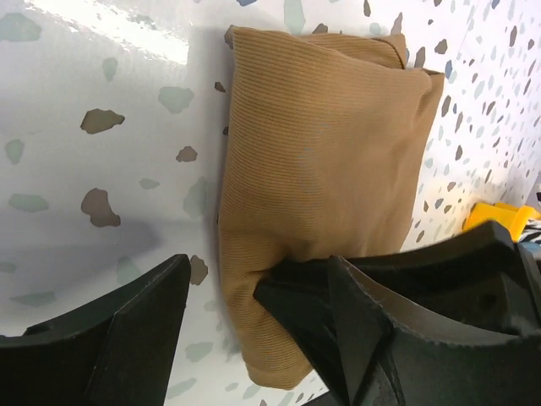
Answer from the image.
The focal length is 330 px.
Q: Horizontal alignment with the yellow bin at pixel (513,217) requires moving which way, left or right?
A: Right, no doubt.
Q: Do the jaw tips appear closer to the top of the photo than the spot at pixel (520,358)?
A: Yes.
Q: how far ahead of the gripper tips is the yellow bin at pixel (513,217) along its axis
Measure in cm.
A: Looks like 17.2 centimetres.
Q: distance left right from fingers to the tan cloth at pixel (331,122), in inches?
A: Should be 1.3 inches right.
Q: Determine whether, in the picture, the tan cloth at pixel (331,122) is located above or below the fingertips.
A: In the picture, the tan cloth at pixel (331,122) is above the fingertips.
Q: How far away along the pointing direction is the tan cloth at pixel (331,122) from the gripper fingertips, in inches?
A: That'd be 1.9 inches.
